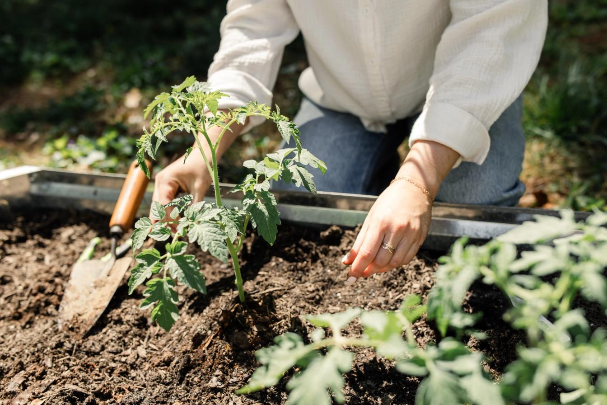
width of the shirt cuff @ [453, 131] in scene	4.0 in
required jaw opening for the garden trowel @ [102, 270]	2.7 in
farther target (the thin gold bracelet @ [417, 186], the garden trowel @ [102, 270])	the garden trowel
